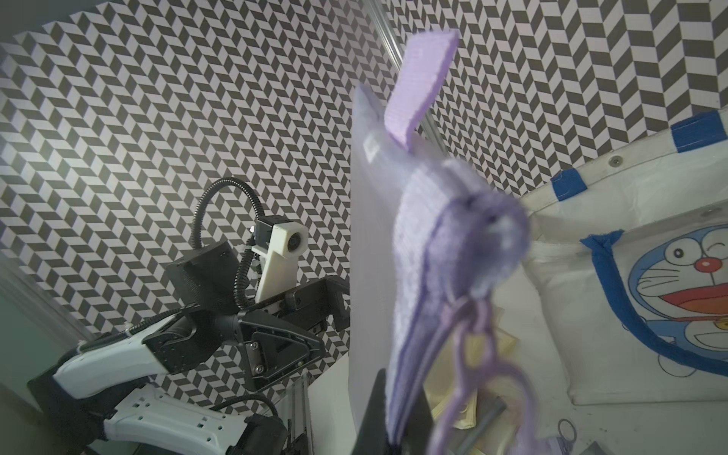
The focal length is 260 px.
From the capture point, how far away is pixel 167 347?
281 millimetres

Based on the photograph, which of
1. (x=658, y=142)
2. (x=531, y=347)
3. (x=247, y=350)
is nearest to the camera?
(x=247, y=350)

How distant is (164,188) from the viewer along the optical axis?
23.18 inches

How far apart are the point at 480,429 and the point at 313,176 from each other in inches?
25.00

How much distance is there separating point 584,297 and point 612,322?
40 mm

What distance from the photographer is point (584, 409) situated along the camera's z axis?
1.070 feet

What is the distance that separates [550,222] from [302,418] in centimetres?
63.2

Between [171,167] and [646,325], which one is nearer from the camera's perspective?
[646,325]

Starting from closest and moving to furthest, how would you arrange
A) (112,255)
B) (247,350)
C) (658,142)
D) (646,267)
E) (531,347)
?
(247,350), (646,267), (658,142), (531,347), (112,255)

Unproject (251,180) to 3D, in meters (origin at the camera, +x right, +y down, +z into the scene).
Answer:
(-0.331, -0.134, 0.655)

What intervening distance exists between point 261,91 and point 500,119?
589mm

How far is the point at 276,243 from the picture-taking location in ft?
0.875

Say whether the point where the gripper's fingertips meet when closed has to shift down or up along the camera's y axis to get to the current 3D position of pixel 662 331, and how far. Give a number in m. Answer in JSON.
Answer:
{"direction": "down", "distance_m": 0.041}

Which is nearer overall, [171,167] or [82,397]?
[82,397]

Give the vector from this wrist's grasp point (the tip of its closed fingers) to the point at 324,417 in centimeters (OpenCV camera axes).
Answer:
(-12.6, 32.2, 46.5)

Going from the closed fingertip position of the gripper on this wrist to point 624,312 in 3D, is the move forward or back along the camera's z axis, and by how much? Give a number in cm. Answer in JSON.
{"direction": "forward", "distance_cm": 14.6}

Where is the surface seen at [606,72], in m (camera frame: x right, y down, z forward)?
(0.351, -0.237, 0.392)

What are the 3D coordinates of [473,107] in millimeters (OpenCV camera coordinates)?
(236, -298, 634)

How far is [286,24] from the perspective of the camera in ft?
2.123

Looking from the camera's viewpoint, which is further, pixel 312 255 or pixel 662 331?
pixel 312 255

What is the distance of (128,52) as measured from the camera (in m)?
0.537

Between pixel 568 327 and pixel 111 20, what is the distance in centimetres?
95.9

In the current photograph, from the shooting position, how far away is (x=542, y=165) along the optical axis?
1.854ft

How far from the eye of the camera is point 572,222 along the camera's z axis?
1.212 ft

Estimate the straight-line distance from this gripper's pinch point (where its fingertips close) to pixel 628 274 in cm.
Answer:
30.0

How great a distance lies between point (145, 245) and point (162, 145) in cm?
22.0

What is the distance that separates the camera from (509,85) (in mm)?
530
